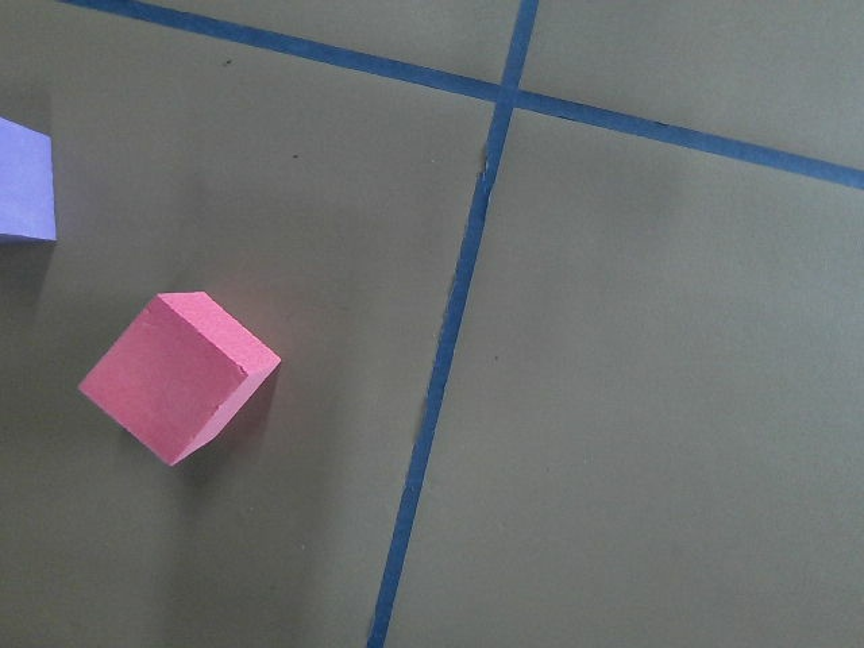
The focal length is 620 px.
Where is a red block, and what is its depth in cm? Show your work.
Position in the image: (180, 377)
Endpoints: (129, 431), (230, 315)
Span in pixels = sqrt((230 - 129)**2 + (431 - 315)**2) = 154 px
Real span ~ 7.9 cm
Depth = focal length * real span / span in pixels = 620 * 7.9 / 154 = 31.8 cm
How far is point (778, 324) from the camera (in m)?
0.356
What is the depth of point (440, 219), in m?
0.355
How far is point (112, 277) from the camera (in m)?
0.361
